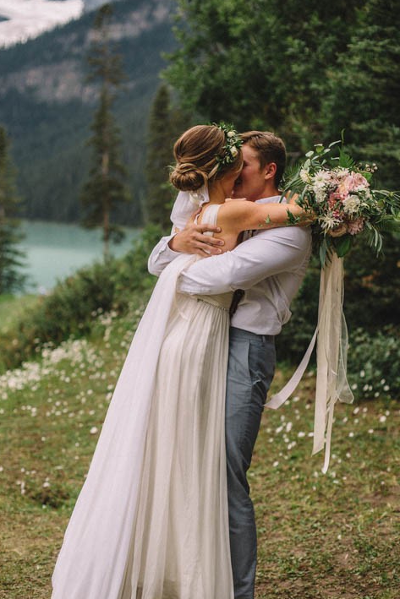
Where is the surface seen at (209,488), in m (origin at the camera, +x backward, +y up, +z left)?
(-3.58, -0.97, -0.05)

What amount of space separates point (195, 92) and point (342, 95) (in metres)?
4.37

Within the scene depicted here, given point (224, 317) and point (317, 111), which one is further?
point (317, 111)

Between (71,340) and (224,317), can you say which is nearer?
(224,317)

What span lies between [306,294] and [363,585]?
5570 millimetres

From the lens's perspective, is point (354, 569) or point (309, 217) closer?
point (309, 217)

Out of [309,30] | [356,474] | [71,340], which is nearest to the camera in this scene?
[356,474]

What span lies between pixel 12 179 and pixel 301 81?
4026 cm

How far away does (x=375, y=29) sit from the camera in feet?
26.1

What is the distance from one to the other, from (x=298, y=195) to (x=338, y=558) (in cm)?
280

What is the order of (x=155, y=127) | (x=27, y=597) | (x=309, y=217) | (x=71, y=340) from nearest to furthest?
(x=309, y=217) < (x=27, y=597) < (x=71, y=340) < (x=155, y=127)

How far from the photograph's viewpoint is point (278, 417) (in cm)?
831

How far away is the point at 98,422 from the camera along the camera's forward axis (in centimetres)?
915

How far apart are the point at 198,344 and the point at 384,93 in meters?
5.68

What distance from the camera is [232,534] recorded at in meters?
3.62

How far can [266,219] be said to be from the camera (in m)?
3.53

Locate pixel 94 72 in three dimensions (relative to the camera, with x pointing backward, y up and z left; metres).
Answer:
(-39.79, 12.98, 6.03)

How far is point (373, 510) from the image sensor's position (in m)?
5.63

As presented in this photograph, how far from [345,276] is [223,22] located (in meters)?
6.41

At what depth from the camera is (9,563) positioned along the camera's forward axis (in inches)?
205

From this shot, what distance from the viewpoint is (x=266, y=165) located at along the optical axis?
3.82 m

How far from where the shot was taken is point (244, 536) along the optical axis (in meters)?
3.62

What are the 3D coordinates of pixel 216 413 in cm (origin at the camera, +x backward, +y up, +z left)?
(-362, -59, -8)
